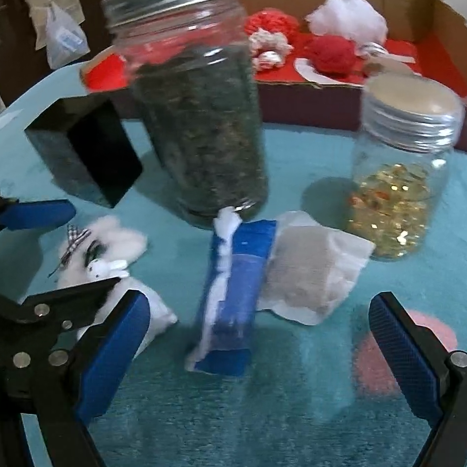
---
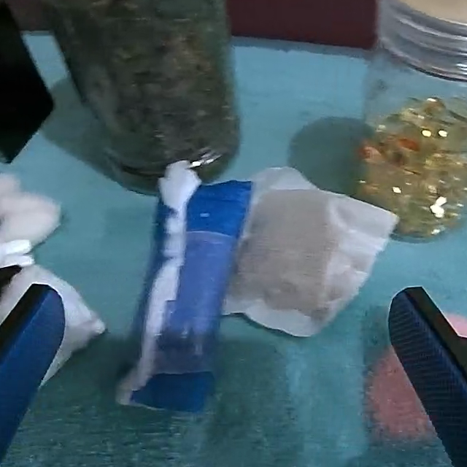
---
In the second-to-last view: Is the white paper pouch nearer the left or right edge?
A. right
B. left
A. right
